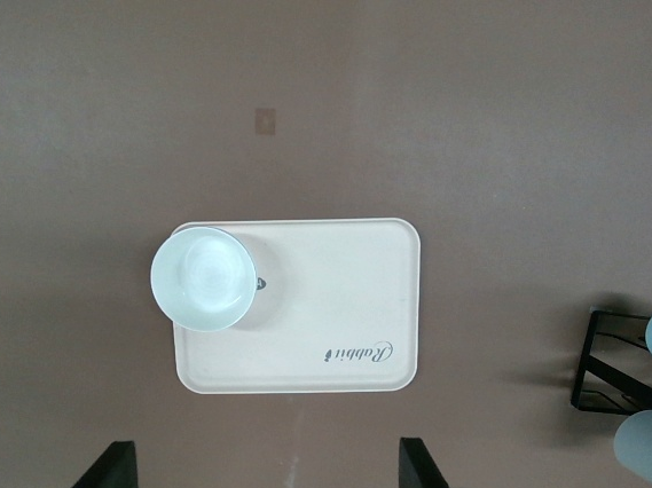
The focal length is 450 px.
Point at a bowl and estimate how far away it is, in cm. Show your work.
Pixel: (204, 276)
Edge pixels: (150, 279), (257, 279)
Span in the image = 257 - 150 = 107 px
Actual span ~ 12.1 cm
Depth = focal length * actual span / span in the image = 450 * 12.1 / 107 = 50.9 cm
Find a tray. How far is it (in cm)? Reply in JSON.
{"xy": [329, 308], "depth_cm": 56.0}
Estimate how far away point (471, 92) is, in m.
0.51
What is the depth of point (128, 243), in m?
0.55
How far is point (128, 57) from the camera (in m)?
0.51
